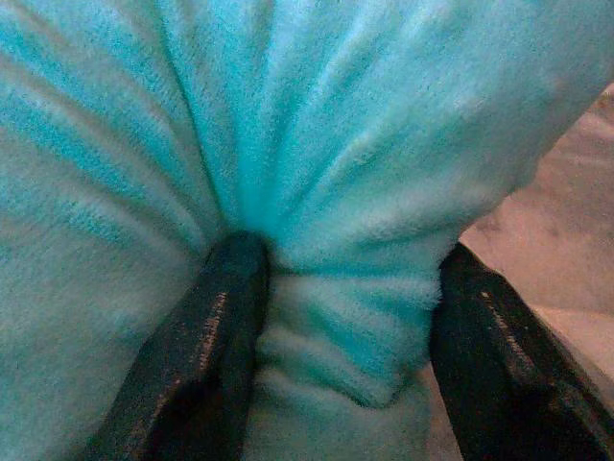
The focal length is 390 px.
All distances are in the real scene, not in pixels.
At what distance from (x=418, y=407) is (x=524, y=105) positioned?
0.226 feet

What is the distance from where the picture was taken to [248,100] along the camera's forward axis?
8.3cm

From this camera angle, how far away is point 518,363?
6.0cm

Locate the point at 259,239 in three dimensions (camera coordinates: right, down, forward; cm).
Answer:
(-1.2, 0.2, 9.8)

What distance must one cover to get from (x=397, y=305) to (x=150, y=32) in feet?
0.247

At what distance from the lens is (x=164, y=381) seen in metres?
0.059

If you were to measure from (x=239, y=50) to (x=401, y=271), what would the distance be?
2.23 inches

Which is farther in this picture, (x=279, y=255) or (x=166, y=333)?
(x=279, y=255)

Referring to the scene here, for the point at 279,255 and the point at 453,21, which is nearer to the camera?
the point at 453,21

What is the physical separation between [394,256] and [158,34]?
0.066 metres

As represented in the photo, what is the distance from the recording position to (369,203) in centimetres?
8.0

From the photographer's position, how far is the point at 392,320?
0.083 metres

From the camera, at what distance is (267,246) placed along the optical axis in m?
0.099

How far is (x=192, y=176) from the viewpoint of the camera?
0.290ft

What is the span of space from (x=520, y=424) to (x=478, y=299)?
0.82 inches

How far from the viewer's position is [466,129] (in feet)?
0.236

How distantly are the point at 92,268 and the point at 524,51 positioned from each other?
0.284ft

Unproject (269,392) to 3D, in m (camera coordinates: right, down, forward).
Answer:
(-0.009, 0.035, 0.085)

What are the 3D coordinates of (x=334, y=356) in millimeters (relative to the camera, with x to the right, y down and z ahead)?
(6, 27, 85)

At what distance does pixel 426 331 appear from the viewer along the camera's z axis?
0.284 feet
